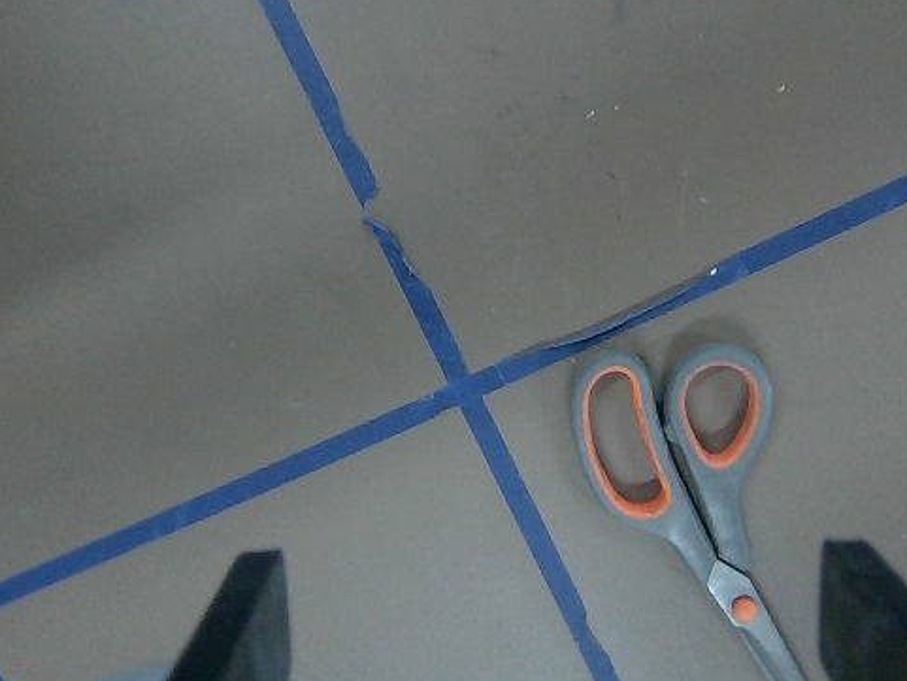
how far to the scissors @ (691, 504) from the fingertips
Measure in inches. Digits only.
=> 8.0
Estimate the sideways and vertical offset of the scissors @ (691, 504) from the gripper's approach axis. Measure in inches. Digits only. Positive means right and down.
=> [2.7, 2.4]
